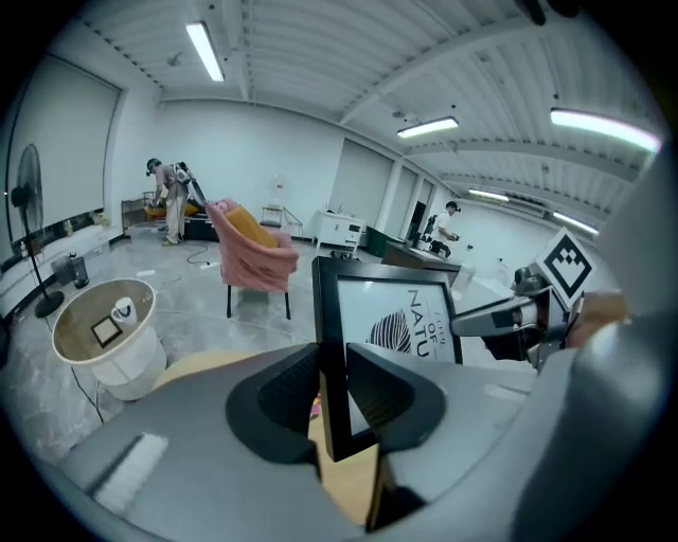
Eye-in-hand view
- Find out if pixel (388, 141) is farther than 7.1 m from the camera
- no
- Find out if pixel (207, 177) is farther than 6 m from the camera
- no
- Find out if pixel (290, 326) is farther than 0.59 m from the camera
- yes
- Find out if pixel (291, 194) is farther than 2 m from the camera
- yes
